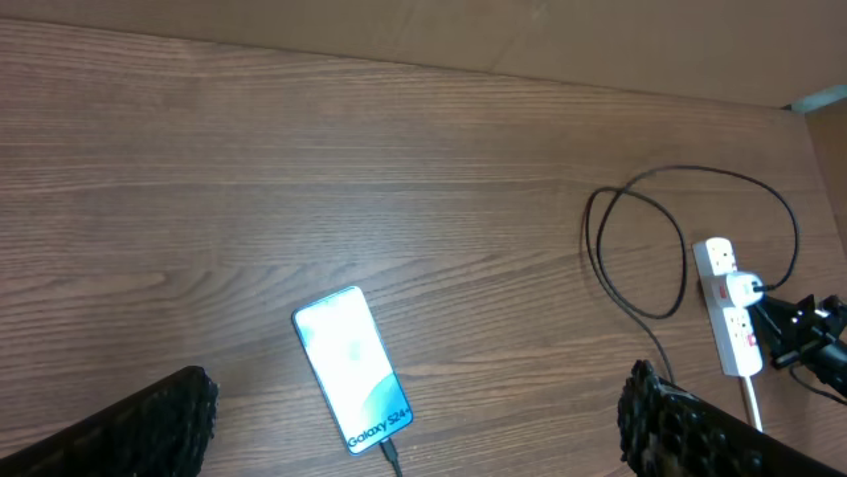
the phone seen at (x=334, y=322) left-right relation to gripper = left
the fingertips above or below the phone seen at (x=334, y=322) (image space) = below
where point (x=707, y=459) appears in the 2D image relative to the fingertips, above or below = below
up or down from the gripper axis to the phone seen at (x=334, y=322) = down
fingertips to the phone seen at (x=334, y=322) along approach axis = 294 mm
